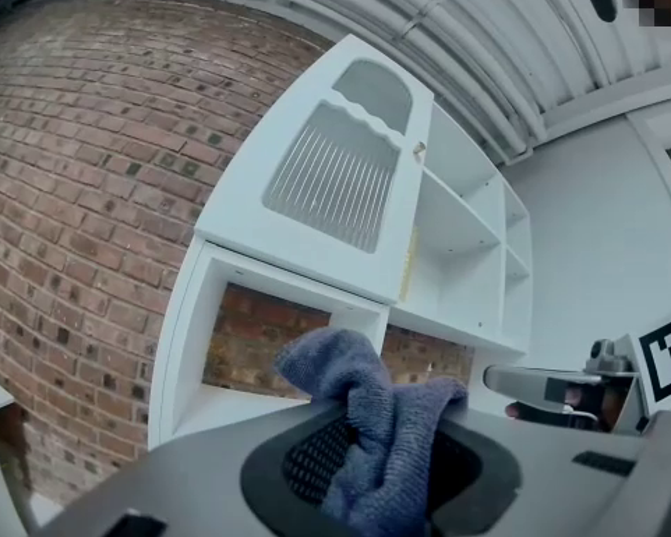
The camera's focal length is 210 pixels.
Depth of the point at (540,244) from the viewer, in centimeters? No need to be exact. Answer: 86 cm
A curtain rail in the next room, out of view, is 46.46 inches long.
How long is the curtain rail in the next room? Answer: The curtain rail is 46.46 inches long.
In terms of depth, which comes first from the camera: the point at (516,354) or the cloth located at (378,431)? Answer: The cloth located at (378,431)
How far into the scene is the point at (334,264), counting from the camera, in centimeters? No need to be exact. Answer: 29 cm
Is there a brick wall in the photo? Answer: Yes, there is a brick wall in the photo.
How much distance separates the camera from the point at (458,165), in centimeters? No need to be exact. Answer: 68 cm
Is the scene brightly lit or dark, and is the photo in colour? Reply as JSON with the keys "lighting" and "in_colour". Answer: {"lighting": "bright", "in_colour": true}
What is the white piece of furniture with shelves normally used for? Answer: Storing or displaying things
